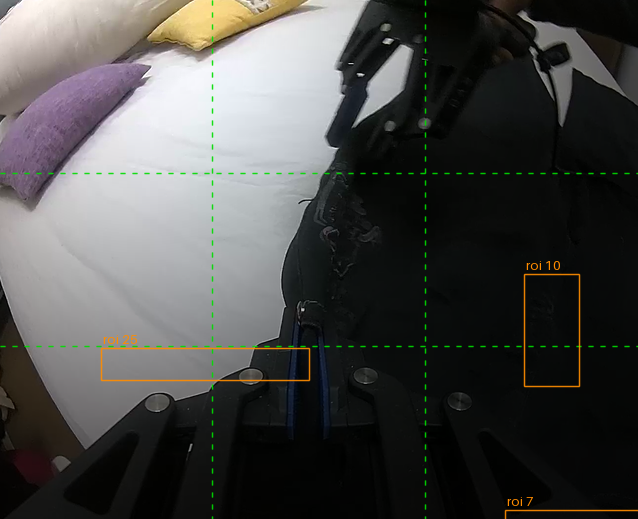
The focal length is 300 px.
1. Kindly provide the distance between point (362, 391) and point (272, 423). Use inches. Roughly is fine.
1 inch
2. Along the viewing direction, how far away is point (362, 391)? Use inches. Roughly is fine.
3 inches
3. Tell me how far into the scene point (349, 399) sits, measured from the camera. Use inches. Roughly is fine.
3 inches
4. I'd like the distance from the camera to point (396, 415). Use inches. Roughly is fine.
3 inches
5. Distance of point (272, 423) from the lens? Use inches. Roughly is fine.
3 inches
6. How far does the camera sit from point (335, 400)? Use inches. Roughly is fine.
3 inches
